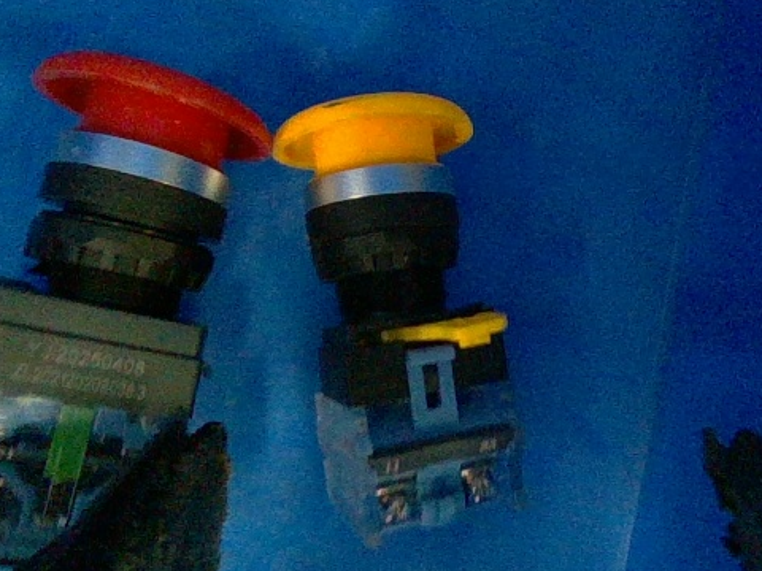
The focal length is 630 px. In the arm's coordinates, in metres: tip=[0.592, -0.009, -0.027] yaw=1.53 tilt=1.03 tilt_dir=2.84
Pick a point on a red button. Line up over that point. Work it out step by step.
Red button: pixel (148, 107)
Going straight down, the gripper lands at: (414, 471)
Gap right in the picture ≈ -0.059 m
Gap up in the picture ≈ 0.057 m
Picture right, in the arm's axes = (cos(yaw), sin(yaw)) = (cos(1.53), sin(1.53)) = (0.041, 0.999)
Picture up, in the arm's axes = (-sin(yaw), cos(yaw)) = (-0.999, 0.041)
Move = gap right * picture right + gap up * picture up = -0.059 * (0.041, 0.999) + 0.057 * (-0.999, 0.041) = (-0.059, -0.057) m
Goal = tip + move = (0.592, -0.009) + (-0.059, -0.057) = (0.533, -0.066) m
Distance to move = sqrt((-0.059)^2 + (-0.057)^2) = 0.082 m
Lined up before the move (within 0.02 m)? 0.082 >= 0.02, so no
